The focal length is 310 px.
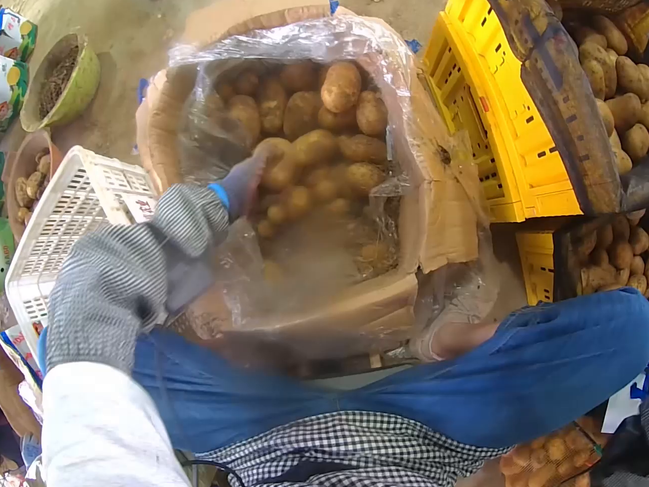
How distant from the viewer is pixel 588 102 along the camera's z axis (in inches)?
7.90

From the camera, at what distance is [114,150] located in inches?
29.94

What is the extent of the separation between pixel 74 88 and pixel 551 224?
4.247ft

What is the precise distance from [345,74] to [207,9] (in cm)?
33.1

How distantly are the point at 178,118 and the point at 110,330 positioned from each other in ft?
1.40

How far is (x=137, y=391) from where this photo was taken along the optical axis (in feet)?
0.62

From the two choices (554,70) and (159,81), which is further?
(159,81)

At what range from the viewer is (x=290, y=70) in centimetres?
55.3

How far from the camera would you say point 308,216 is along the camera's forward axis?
0.60 meters

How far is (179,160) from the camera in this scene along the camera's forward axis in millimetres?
492

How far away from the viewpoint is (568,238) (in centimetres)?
41.7

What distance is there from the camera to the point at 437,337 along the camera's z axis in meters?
0.53

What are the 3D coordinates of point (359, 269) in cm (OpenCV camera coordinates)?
(6.4, 4.8, 56.0)

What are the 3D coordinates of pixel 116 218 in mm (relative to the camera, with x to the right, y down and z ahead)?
(-345, -37, 426)

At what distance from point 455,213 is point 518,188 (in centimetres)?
12.1

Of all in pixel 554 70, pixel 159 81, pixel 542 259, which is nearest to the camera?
pixel 554 70

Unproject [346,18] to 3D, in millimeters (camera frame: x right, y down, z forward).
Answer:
(35, -338, 374)

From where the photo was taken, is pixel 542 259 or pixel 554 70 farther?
pixel 542 259

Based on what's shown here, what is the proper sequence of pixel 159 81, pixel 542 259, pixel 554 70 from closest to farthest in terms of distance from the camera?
pixel 554 70 → pixel 159 81 → pixel 542 259

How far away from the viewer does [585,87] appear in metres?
0.20

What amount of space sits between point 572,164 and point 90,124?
1.27 meters

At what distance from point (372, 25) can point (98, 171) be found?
0.53m
